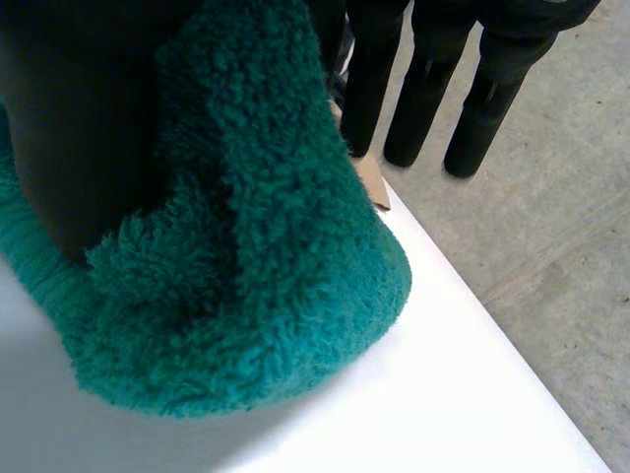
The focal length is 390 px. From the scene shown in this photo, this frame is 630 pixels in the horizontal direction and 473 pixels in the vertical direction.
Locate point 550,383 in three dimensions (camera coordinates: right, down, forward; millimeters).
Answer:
(333, 210, 535)

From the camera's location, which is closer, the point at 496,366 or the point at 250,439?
the point at 250,439

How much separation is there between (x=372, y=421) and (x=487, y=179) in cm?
56.3

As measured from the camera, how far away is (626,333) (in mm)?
498

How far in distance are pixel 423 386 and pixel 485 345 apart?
22.5cm

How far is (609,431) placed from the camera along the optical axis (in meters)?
0.49

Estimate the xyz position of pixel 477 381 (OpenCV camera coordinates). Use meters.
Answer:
(0.137, 0.123, 0.318)

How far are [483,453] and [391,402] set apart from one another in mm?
88

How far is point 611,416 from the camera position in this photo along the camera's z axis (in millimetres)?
491

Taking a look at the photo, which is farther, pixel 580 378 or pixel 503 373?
pixel 580 378

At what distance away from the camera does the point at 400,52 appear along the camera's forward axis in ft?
2.62

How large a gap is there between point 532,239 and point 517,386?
0.26 metres

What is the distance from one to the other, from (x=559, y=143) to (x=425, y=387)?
52.1 centimetres

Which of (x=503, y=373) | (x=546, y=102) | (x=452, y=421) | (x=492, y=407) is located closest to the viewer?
(x=452, y=421)

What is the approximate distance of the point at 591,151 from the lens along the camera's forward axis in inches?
22.11

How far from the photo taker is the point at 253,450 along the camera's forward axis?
0.12m

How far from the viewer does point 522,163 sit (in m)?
0.62

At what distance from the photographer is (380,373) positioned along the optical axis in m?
0.21

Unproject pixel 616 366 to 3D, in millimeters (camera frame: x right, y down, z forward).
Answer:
(395, 172, 497)

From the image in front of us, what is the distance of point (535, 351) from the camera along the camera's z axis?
0.55 m

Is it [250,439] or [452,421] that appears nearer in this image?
[250,439]

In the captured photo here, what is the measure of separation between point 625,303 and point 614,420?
0.15 metres

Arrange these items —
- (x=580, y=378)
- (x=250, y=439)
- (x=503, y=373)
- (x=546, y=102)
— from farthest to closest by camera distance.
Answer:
(x=546, y=102), (x=580, y=378), (x=503, y=373), (x=250, y=439)
